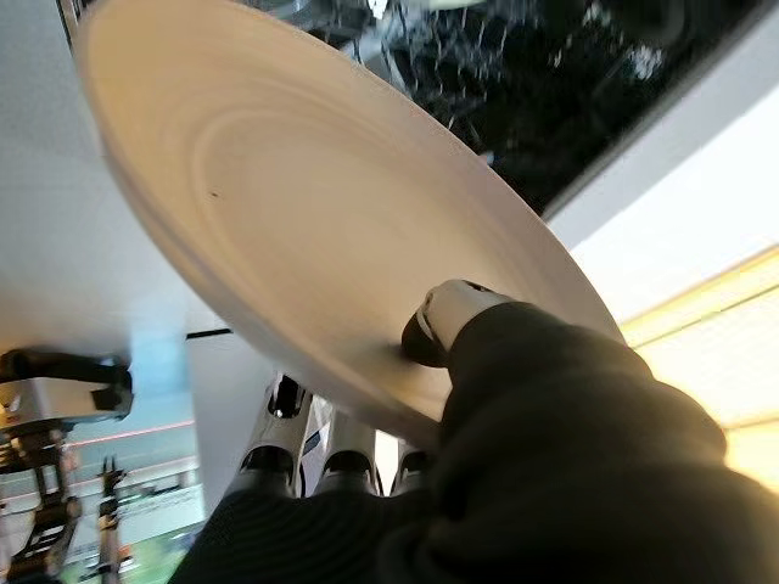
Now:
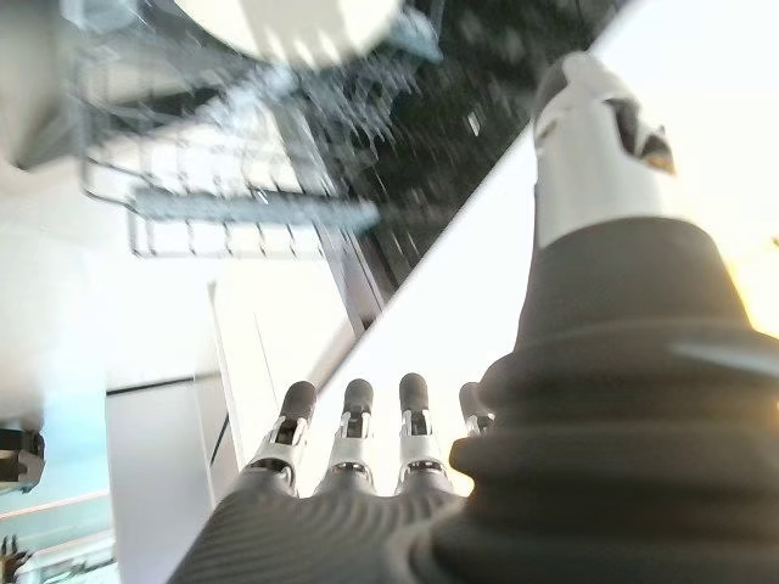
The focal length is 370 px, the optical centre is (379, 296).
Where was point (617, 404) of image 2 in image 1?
on the gripper
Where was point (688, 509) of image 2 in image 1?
on the gripper
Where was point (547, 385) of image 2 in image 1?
on the gripper
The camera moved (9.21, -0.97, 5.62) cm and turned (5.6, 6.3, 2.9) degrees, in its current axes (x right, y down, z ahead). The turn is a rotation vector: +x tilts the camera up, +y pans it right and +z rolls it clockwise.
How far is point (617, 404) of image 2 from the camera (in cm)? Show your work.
Same point in image 1: it moves with the camera, so can't triangulate
Depth ≈ 5.0 cm
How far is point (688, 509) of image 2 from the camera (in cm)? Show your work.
Same point in image 1: it moves with the camera, so can't triangulate
Depth ≈ 4.1 cm
